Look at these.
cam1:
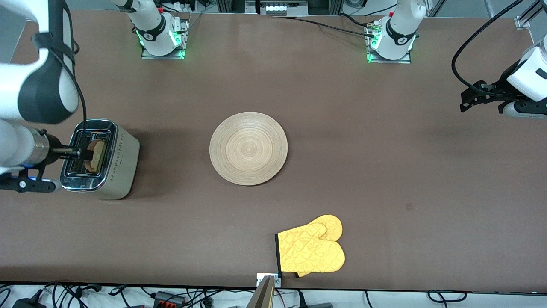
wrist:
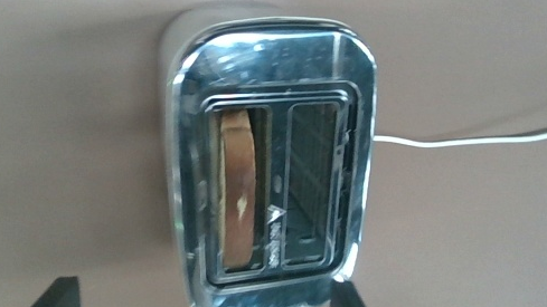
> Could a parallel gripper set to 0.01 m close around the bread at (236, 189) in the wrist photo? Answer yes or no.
No
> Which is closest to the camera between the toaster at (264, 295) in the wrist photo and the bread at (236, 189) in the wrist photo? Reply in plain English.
Looks like the bread.
